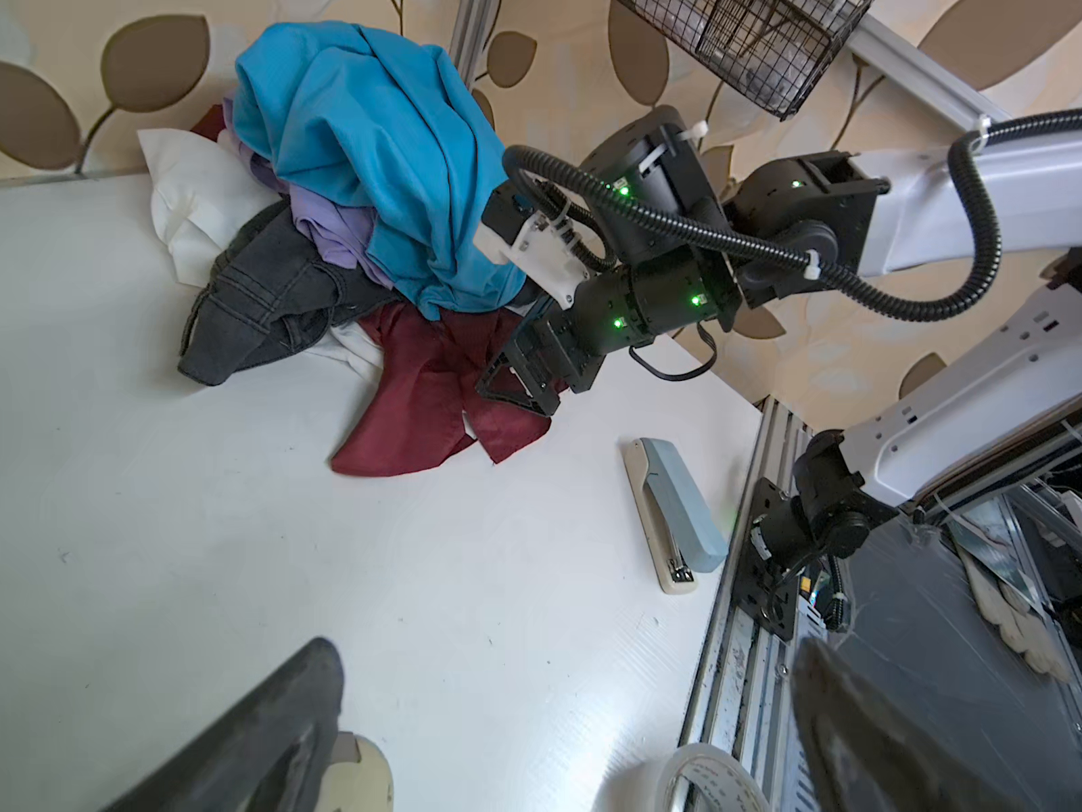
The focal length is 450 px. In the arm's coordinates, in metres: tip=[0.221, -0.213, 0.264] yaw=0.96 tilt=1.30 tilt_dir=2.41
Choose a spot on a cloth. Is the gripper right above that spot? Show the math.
Cloth: pixel (427, 415)
Spot straight below the gripper: below the image
Offset right in the image: about -0.037 m
Offset up in the image: about 0.264 m
Image right, in the arm's axes = (cos(yaw), sin(yaw)) = (cos(0.96), sin(0.96)) = (0.574, 0.819)
Image up, in the arm's axes = (-sin(yaw), cos(yaw)) = (-0.819, 0.574)
Move = offset right * image right + offset up * image up = -0.037 * (0.574, 0.819) + 0.264 * (-0.819, 0.574) = (-0.237, 0.121) m
New position = tip + move = (0.221, -0.213) + (-0.237, 0.121) = (-0.016, -0.092) m
Distance to move = sqrt((-0.237)^2 + 0.121^2) = 0.266 m
Lined up (within 0.02 m)? 0.266 >= 0.02, so no
